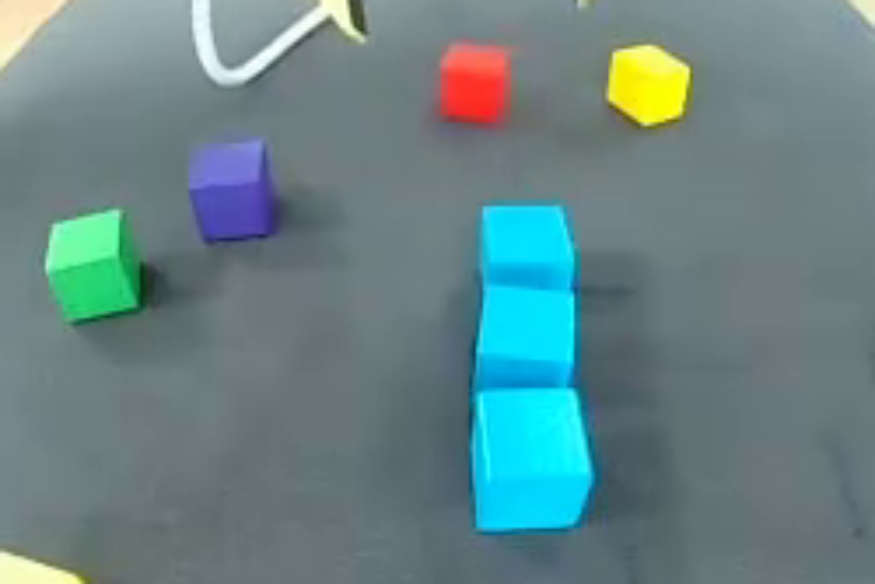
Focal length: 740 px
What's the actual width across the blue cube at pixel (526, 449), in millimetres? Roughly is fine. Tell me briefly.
Around 32 millimeters across.

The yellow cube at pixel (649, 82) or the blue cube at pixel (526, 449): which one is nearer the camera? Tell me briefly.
The blue cube is closest.

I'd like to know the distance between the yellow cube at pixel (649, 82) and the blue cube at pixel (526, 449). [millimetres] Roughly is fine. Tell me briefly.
Roughly 239 millimeters.

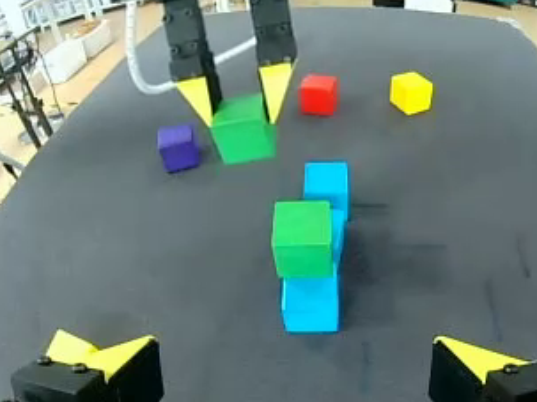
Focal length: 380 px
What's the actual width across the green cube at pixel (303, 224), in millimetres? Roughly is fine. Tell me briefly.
Around 30 millimeters across.

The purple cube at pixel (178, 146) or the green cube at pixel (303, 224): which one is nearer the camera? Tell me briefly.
The green cube is closest.

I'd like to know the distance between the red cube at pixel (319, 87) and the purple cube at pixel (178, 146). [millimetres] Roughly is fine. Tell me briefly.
Roughly 143 millimeters.

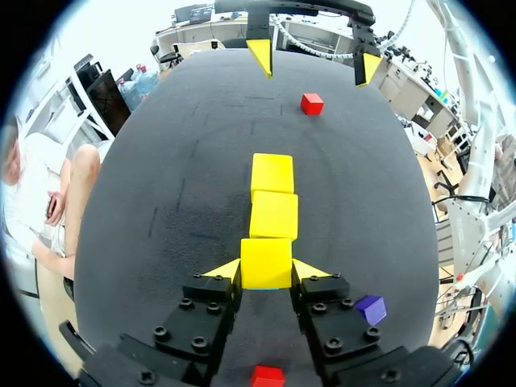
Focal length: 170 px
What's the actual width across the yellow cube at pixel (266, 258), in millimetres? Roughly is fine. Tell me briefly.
Around 31 millimeters across.

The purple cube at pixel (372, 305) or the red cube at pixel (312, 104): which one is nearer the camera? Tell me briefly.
The purple cube is closest.

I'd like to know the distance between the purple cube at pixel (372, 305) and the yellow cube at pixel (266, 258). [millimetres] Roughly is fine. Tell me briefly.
Roughly 154 millimeters.

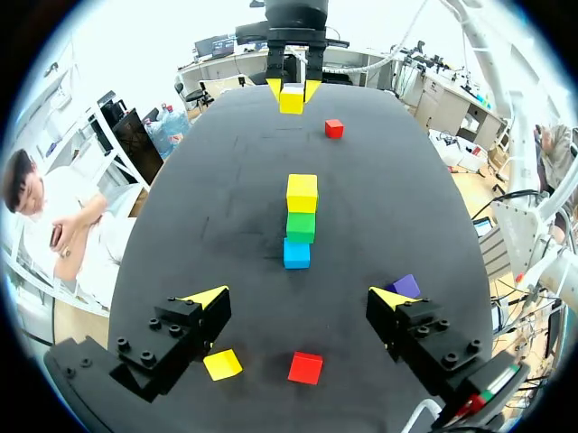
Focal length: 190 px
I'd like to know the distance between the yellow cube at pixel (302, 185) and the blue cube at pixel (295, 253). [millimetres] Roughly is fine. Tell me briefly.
Roughly 78 millimeters.

